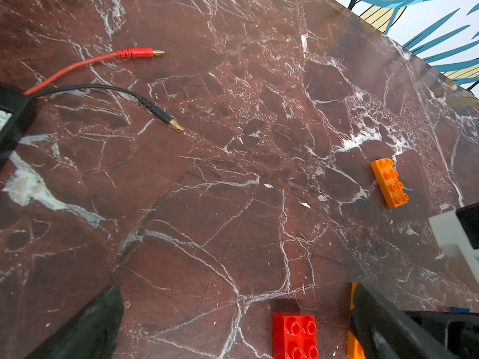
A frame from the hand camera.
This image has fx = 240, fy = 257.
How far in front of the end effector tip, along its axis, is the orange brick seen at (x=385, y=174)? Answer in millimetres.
Around 222 mm to go.

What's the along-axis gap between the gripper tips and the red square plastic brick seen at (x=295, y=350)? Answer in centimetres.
4.3 cm forward.

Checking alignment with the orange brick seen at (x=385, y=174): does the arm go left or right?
Right, I think.

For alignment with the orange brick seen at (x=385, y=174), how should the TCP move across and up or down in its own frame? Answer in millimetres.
It's 206 mm right and 77 mm down.

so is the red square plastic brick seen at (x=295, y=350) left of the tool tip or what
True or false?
False.

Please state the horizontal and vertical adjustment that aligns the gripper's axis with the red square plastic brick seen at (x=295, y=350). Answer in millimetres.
Go 47 mm right and 124 mm down.

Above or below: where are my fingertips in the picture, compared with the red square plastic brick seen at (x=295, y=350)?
In the picture, the fingertips are above the red square plastic brick seen at (x=295, y=350).

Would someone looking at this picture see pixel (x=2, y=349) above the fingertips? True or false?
False.

